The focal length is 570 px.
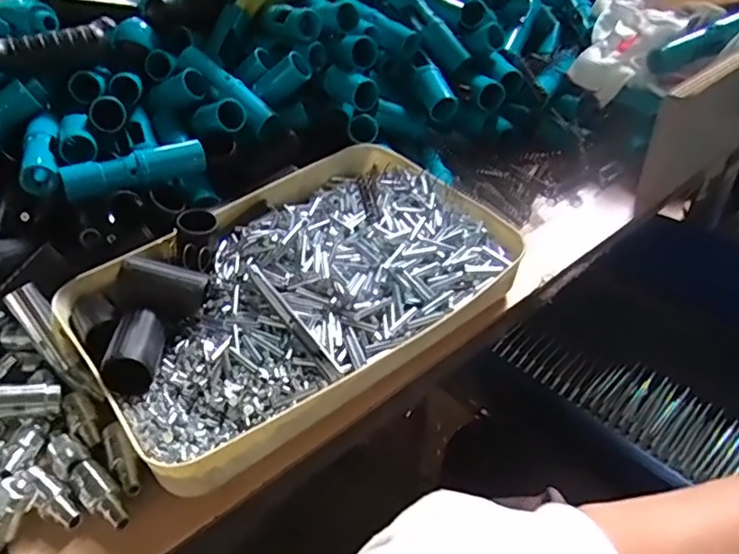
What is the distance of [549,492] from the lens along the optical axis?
49.2 cm

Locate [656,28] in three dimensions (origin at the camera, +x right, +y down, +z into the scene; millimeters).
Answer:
(288, -251, 592)

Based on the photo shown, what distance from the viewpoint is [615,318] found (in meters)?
0.78

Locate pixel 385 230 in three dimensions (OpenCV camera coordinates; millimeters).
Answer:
(12, -37, 452)

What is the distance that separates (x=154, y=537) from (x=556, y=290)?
361 mm

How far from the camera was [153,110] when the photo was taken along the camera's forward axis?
0.57 meters

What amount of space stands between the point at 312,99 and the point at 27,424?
38.9 cm

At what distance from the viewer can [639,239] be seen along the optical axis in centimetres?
70.6

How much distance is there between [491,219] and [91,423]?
1.129 feet

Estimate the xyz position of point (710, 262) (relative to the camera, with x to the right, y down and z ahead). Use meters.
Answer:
(0.392, -0.017, 0.681)

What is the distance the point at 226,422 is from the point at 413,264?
0.579 ft

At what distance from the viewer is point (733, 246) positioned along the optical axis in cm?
67.0

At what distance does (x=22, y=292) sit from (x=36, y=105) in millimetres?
194

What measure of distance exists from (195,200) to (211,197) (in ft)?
0.05

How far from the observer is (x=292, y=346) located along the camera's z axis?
0.39m

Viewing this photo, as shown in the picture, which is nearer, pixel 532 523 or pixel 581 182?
pixel 532 523

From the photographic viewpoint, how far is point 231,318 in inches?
16.41

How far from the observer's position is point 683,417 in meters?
0.68

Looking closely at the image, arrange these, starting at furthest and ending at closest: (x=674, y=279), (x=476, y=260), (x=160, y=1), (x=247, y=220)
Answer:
1. (x=674, y=279)
2. (x=160, y=1)
3. (x=247, y=220)
4. (x=476, y=260)

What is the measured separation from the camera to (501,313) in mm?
470

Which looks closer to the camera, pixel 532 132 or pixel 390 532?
pixel 390 532

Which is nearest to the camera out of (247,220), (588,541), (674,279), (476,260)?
(588,541)

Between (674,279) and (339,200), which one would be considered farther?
(674,279)
